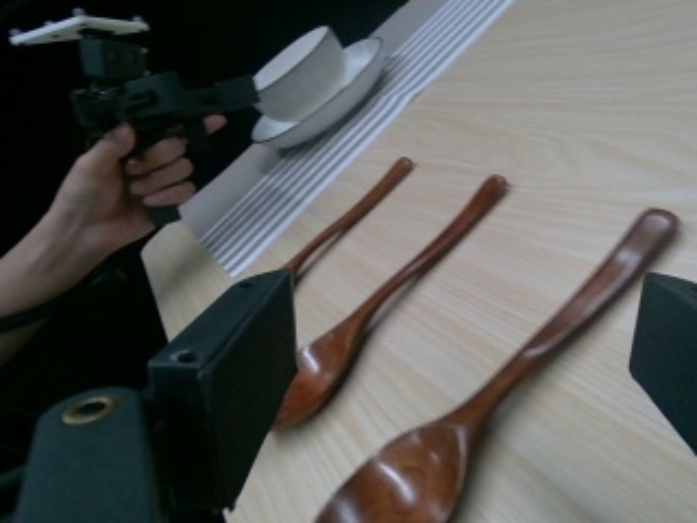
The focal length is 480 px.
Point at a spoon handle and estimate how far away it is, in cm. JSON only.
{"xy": [650, 234], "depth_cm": 18.3}
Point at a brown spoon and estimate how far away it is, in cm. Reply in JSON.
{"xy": [404, 487], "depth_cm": 16.2}
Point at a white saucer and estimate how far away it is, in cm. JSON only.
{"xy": [277, 134], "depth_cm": 50.6}
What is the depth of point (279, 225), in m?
0.41
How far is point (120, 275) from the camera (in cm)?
50.1
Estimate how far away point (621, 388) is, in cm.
15.5
